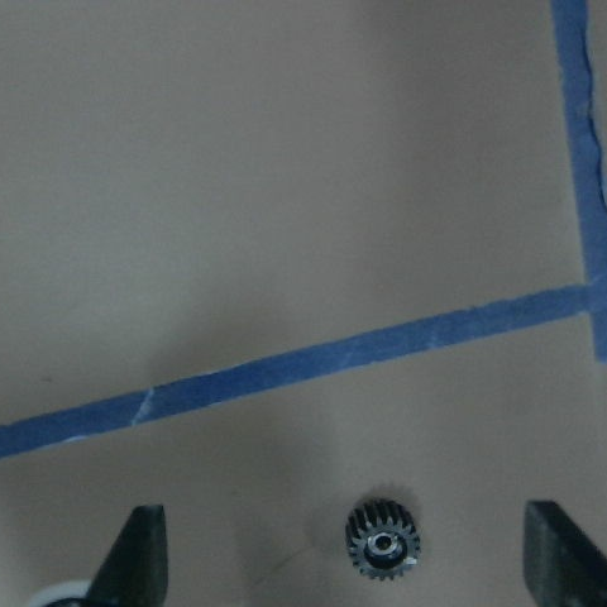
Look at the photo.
1. Quick one: lateral offset from the jaws to the bearing gear? Measure in centimeters.
Right: 1.5 cm.
2. In this wrist-cam shot, should you move up or down to point straight at the bearing gear?
Down.
